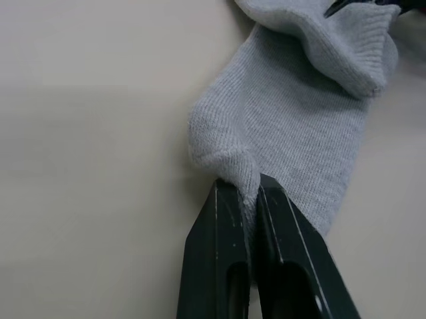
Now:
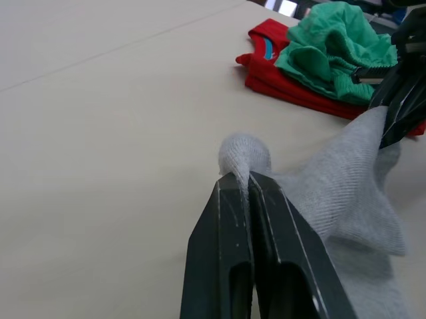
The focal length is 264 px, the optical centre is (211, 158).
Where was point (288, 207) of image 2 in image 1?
on the gripper
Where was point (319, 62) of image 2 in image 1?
out of view
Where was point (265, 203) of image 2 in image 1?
on the gripper
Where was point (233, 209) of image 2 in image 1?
on the gripper
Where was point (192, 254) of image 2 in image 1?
on the gripper
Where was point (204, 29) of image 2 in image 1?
out of view
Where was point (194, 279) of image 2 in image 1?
on the gripper
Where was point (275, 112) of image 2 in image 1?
out of view
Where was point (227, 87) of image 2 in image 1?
out of view
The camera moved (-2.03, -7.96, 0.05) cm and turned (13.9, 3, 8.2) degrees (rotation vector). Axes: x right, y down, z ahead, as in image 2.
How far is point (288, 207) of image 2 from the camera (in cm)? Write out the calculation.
Same point in image 1: it moves with the camera, so can't triangulate
Depth by eye ≈ 7.0 cm
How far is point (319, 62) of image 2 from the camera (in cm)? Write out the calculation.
Same point in image 1: out of view, so can't triangulate
Depth by eye ≈ 28.8 cm
